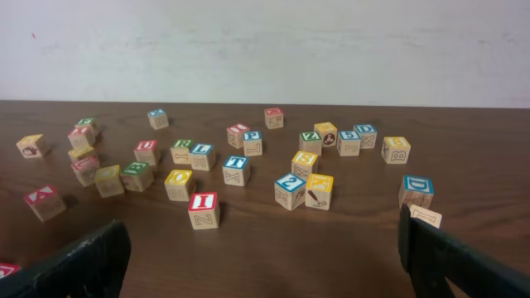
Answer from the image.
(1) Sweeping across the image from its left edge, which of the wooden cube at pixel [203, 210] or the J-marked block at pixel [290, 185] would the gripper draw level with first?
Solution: the wooden cube
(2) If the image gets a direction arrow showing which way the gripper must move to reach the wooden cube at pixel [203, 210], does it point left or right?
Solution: left
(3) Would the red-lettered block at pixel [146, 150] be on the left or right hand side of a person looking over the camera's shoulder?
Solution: left
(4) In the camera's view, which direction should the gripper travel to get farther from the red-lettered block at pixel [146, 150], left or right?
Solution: right
